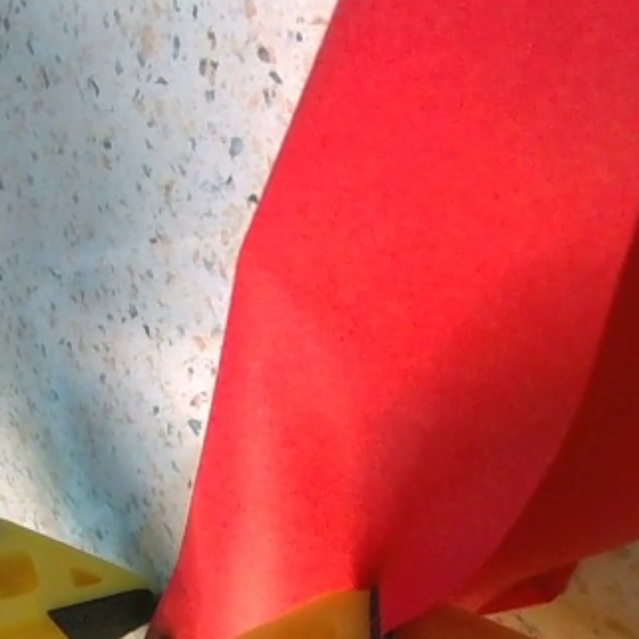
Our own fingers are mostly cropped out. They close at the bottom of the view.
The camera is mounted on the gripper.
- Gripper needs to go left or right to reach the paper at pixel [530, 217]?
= right
